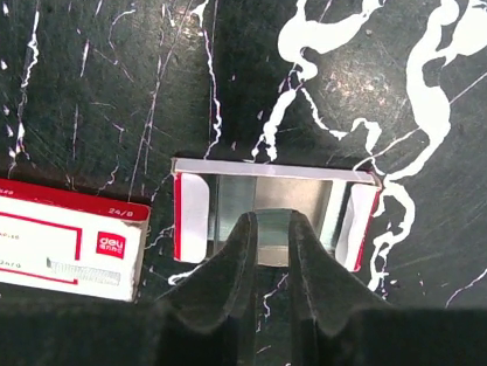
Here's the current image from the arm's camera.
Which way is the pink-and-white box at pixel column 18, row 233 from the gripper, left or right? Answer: left
